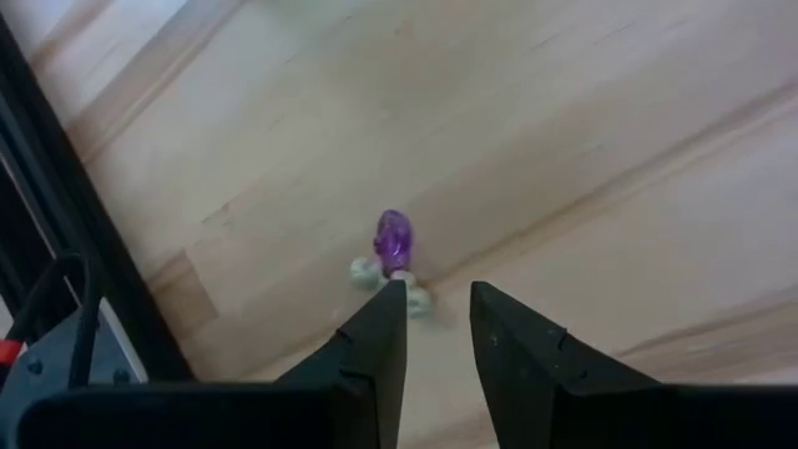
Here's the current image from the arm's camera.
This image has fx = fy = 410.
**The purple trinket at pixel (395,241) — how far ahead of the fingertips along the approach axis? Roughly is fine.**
About 6 cm, forward only.

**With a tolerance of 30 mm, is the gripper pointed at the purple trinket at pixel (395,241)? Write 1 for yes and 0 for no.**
1

